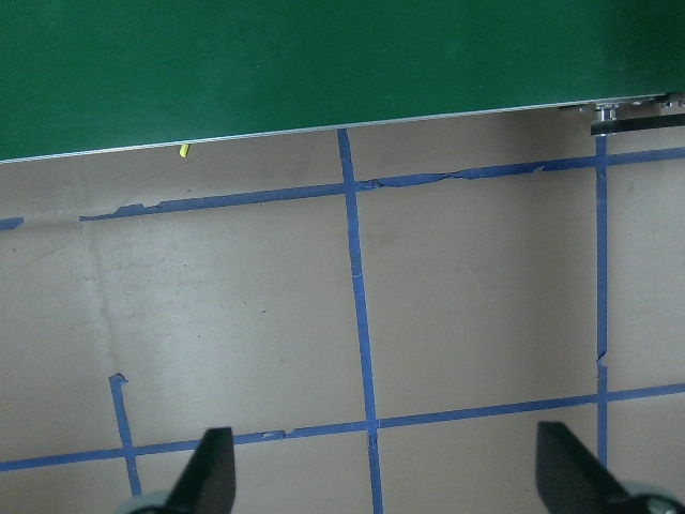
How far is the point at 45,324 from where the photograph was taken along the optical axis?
484 mm

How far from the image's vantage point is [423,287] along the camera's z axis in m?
0.494

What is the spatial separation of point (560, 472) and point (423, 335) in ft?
1.232

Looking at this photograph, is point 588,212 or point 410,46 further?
point 588,212

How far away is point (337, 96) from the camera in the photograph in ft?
1.243

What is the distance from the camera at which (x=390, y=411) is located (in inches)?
20.31

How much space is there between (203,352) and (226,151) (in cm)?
20.0

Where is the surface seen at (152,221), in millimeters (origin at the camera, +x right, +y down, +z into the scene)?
(-185, -34, 471)

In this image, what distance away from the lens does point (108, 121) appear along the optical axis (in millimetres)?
376

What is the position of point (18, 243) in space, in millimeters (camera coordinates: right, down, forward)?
(-312, -12, 469)

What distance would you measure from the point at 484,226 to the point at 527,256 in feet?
0.177

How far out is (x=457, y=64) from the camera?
1.246ft

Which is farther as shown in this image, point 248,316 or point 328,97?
point 248,316

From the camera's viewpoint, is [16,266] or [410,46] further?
[16,266]

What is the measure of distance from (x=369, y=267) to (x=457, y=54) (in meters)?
0.208

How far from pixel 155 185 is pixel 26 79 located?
0.132 metres

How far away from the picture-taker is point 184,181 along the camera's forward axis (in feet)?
1.528

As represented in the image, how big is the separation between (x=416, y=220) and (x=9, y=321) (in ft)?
1.347

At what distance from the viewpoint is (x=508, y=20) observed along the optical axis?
1.240ft

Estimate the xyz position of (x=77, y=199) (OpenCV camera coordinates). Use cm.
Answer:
(-25.3, -5.3, 46.5)

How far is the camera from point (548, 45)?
0.383 m
